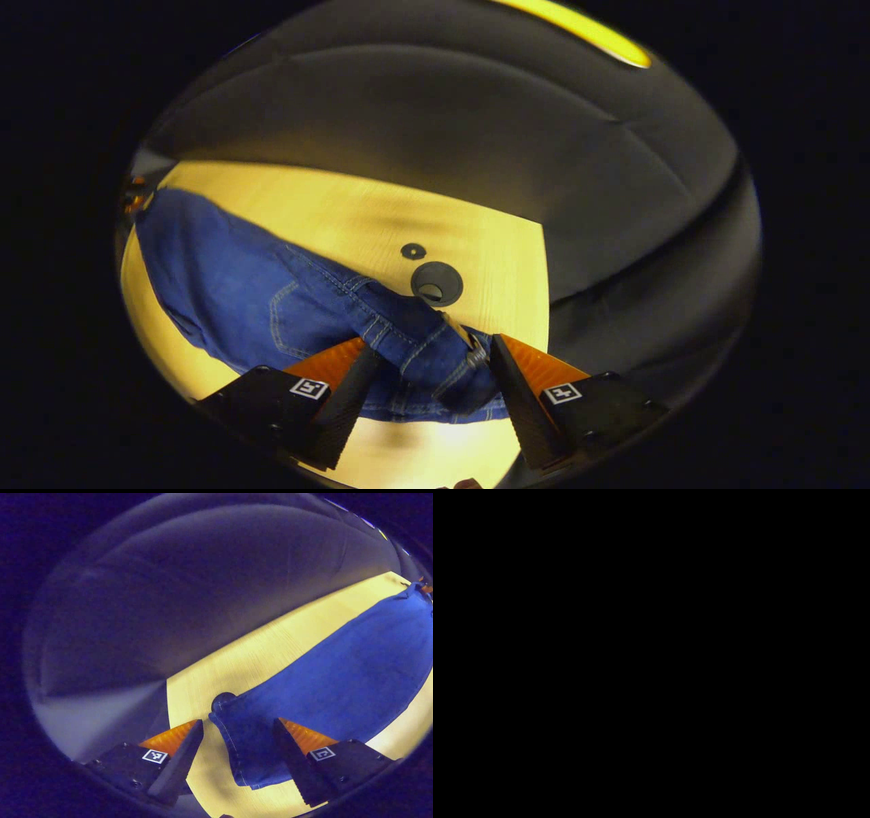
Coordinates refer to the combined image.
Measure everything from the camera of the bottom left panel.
What is the direct line distance between the spot at pixel (331,597) and the spot at pixel (278,752) in inches? No need to be exact. Leave out the unit. -> 15
Quick one: depth of the spot at pixel (174,739) in inches? No need to be exact. Leave out the unit. -> 4
The spot at pixel (331,597) is how far from the camera in inches? No need to be exact. Leave out the unit. -> 10
